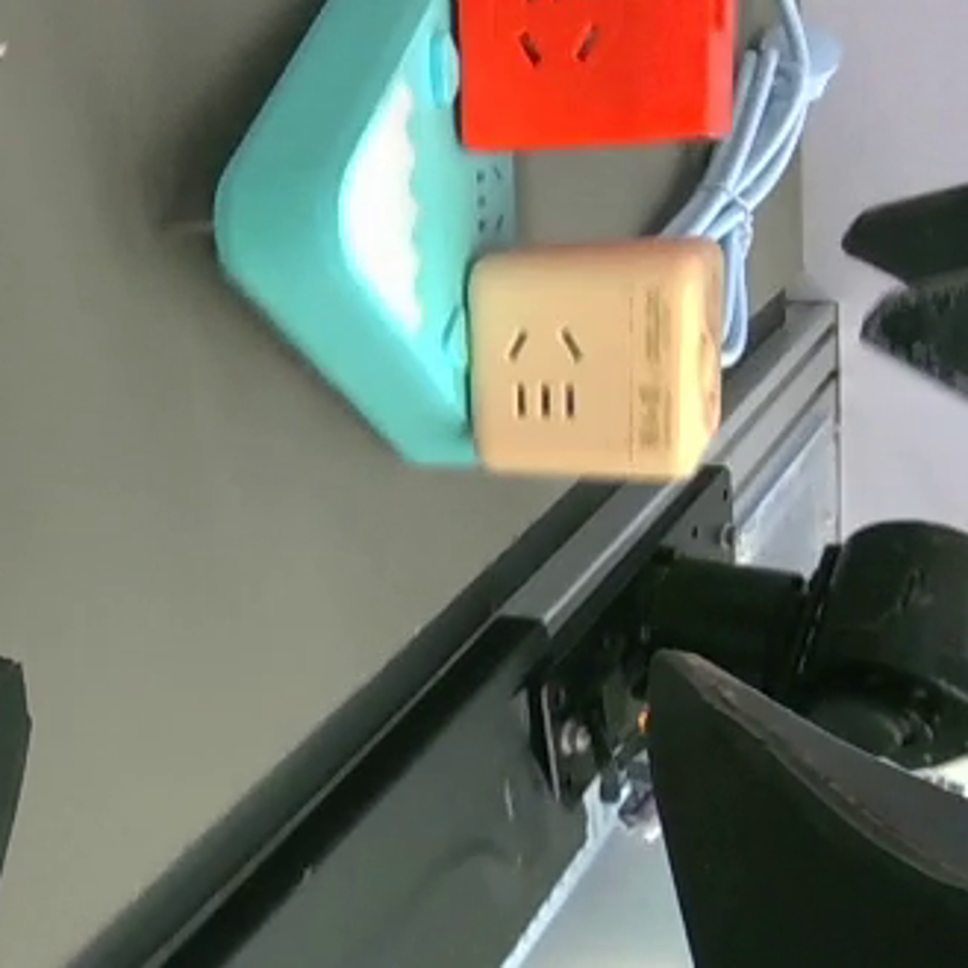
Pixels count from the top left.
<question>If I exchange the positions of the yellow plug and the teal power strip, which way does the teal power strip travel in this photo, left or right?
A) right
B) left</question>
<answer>A) right</answer>
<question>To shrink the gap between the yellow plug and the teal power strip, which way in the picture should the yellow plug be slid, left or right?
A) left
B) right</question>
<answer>A) left</answer>
